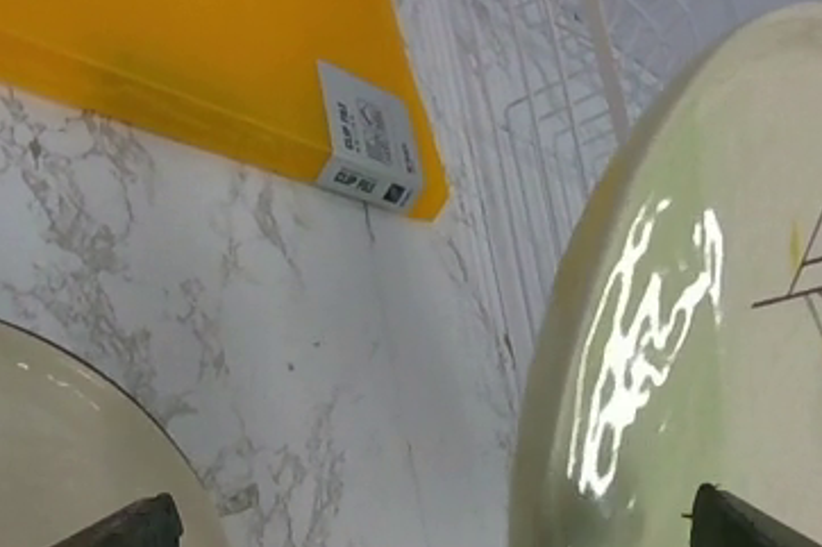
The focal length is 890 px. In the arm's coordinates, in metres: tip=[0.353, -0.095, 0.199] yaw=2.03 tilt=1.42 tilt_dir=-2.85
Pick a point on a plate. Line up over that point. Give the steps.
Plate: at (768, 423)
Where the gripper would land: (429, 513)
Error right in the image ≈ 0.069 m
Error up in the image ≈ 0.029 m
Image right, in the arm's axes = (cos(yaw), sin(yaw)) = (cos(2.03), sin(2.03)) = (-0.443, 0.896)
Image up, in the arm's axes = (-sin(yaw), cos(yaw)) = (-0.896, -0.443)
Move = error right · image right + error up · image up = 0.069 · (-0.443, 0.896) + 0.029 · (-0.896, -0.443) = (-0.057, 0.049) m
Target = tip + move = (0.353, -0.095) + (-0.057, 0.049) = (0.296, -0.046) m
Distance to move = √((-0.057)² + 0.049²) = 0.075 m
Lined up to begin with (within 0.02 m)? 0.075 ≥ 0.02, so no
